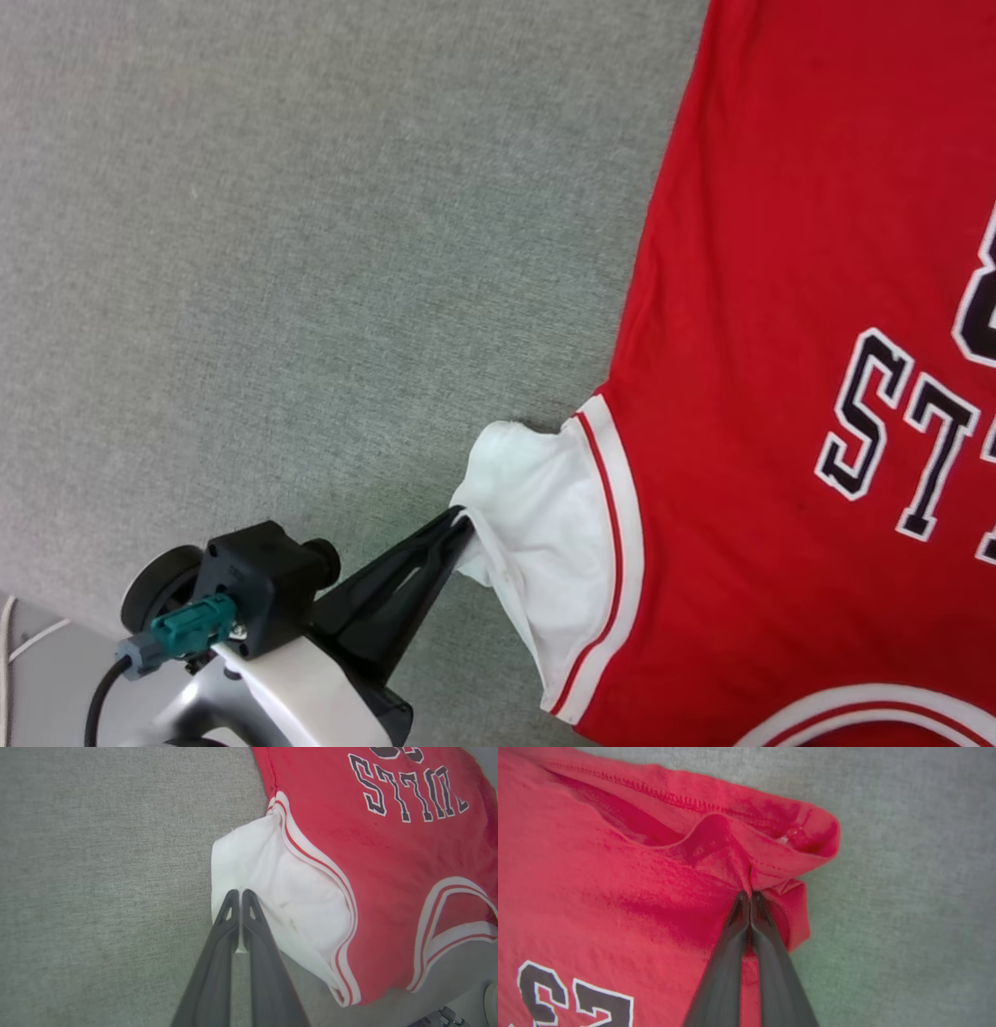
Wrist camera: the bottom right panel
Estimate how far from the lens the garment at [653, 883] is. 9.8 centimeters
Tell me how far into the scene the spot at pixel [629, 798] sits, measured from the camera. 9.0 centimeters
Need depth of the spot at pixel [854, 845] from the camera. 8.0 centimeters
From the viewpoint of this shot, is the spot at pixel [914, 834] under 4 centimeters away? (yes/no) no
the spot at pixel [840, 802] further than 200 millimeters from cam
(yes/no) no
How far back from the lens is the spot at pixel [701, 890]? 9.6 centimeters
